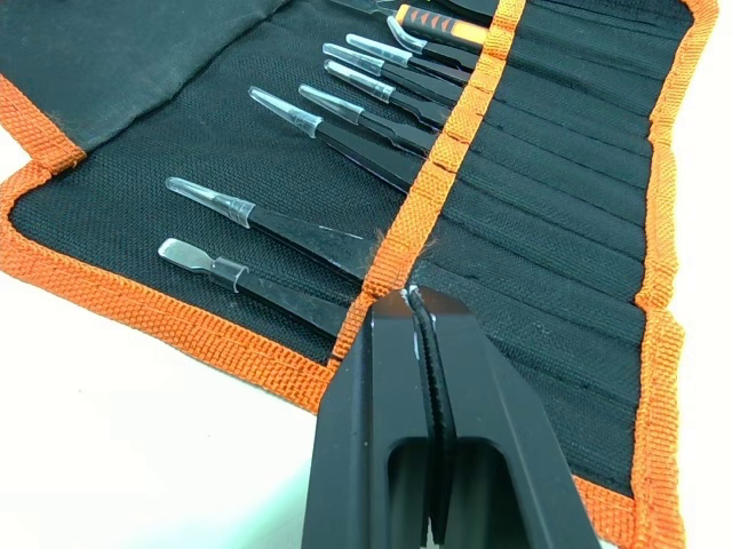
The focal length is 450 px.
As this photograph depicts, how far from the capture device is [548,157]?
142 millimetres

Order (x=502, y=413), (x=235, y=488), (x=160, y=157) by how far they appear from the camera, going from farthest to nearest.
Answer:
(x=160, y=157)
(x=235, y=488)
(x=502, y=413)

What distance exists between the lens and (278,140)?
13.2cm

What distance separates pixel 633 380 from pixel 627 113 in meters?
0.106

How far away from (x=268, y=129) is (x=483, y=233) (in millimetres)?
70

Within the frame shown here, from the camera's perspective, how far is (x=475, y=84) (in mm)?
156

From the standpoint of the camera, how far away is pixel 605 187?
0.138 m

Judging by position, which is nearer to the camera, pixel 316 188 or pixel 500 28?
pixel 316 188

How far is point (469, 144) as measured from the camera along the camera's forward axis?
137 millimetres

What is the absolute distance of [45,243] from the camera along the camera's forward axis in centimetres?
10.6

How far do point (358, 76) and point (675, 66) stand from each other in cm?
12.5

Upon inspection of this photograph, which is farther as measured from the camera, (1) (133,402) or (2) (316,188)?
(2) (316,188)

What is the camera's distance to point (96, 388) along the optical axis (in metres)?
0.097

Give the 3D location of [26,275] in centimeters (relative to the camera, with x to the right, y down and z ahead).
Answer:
(-8.0, 0.1, 10.4)

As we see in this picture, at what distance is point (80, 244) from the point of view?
107 mm

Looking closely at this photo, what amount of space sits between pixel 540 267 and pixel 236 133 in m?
0.094

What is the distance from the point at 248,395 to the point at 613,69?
0.565 ft

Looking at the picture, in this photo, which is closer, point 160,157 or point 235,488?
point 235,488

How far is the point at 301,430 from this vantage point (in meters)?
0.095

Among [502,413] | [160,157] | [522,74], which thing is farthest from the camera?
[522,74]

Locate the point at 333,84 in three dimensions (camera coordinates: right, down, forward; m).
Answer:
(-0.010, -0.060, 0.145)

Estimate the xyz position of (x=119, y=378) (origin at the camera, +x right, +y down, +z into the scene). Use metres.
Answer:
(-0.054, 0.024, 0.098)

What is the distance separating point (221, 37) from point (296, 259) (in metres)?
0.090
